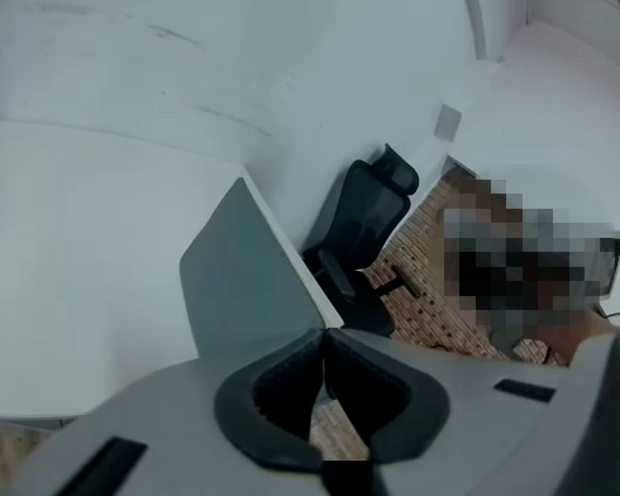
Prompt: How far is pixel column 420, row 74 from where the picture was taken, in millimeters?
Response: 609 mm

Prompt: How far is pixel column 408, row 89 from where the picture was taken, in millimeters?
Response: 656 mm

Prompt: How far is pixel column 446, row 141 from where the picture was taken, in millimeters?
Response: 964 mm

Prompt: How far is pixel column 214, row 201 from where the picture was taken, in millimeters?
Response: 393 mm

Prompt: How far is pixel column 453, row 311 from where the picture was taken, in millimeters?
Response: 1111 mm

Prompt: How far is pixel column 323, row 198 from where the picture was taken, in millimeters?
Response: 950 mm

